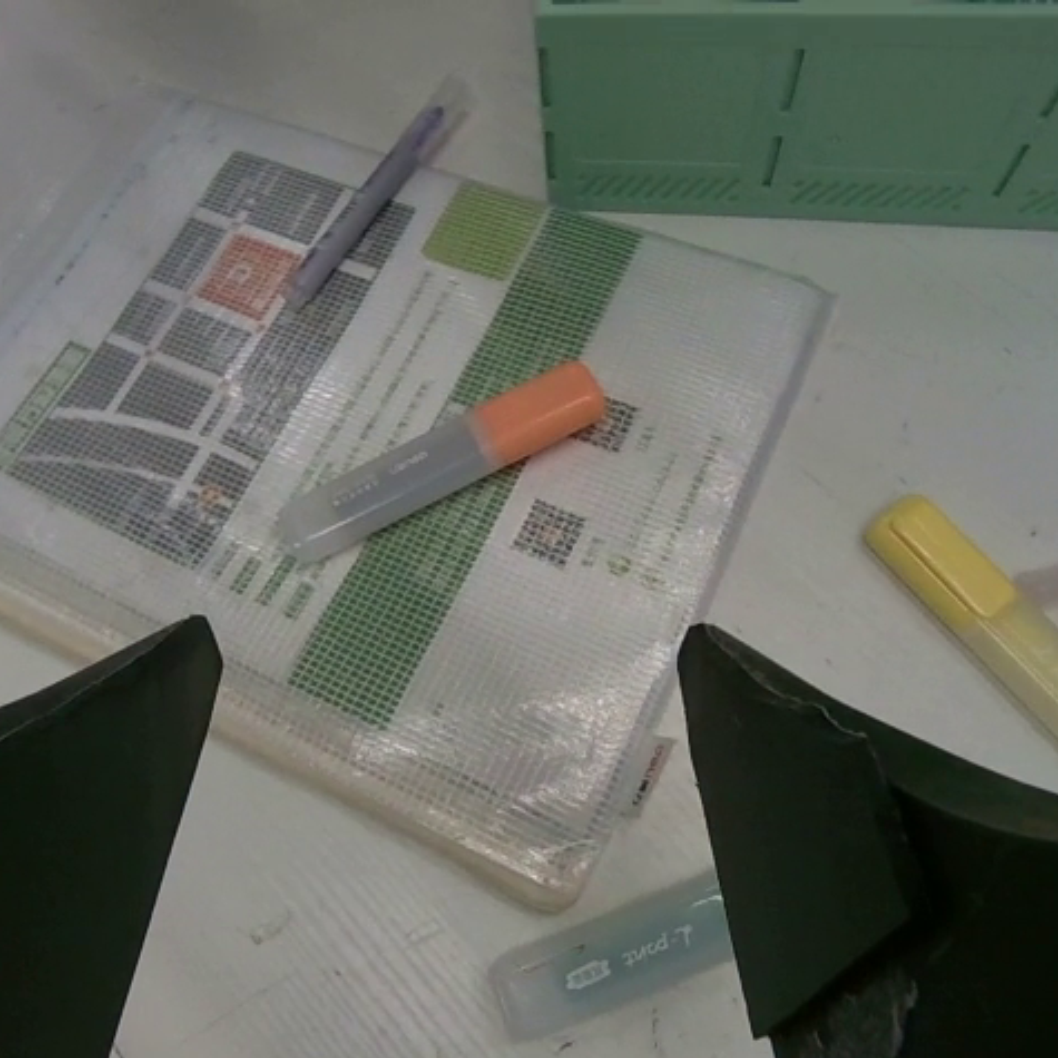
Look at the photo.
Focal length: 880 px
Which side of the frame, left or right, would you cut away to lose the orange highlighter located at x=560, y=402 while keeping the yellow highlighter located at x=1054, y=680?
Left.
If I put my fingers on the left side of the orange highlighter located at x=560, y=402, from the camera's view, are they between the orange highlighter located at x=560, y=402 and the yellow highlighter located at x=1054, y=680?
No.
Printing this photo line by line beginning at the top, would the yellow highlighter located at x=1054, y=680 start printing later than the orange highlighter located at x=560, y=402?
Yes.
